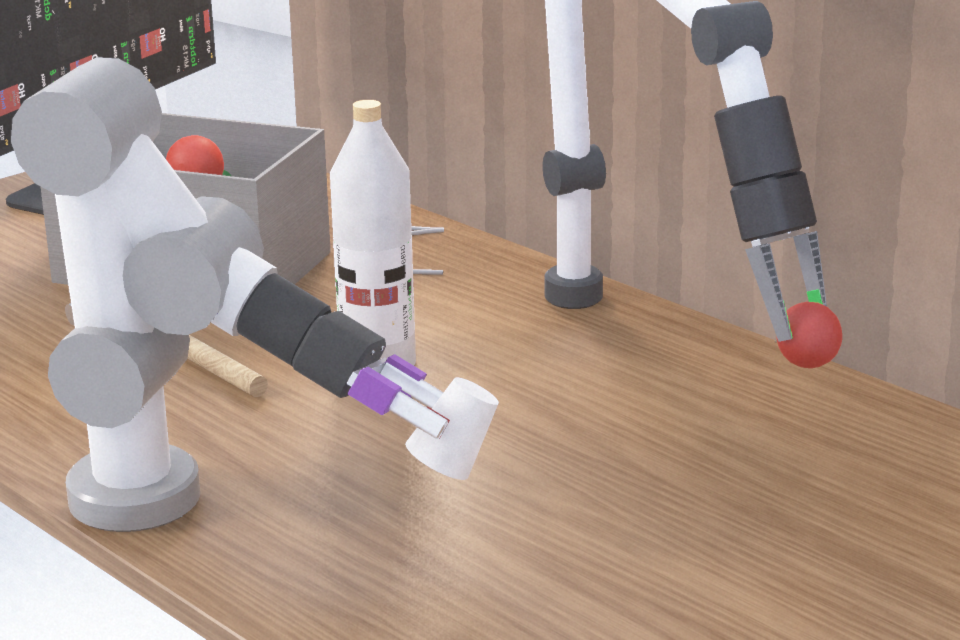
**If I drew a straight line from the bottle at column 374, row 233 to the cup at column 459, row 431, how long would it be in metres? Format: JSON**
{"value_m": 0.41}

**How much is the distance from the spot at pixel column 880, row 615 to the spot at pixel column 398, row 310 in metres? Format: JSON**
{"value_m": 0.69}

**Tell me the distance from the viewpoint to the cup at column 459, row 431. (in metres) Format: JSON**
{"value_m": 1.79}

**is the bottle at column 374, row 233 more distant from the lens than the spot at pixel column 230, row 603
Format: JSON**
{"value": true}

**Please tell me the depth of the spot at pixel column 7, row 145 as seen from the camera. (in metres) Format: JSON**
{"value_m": 2.60}

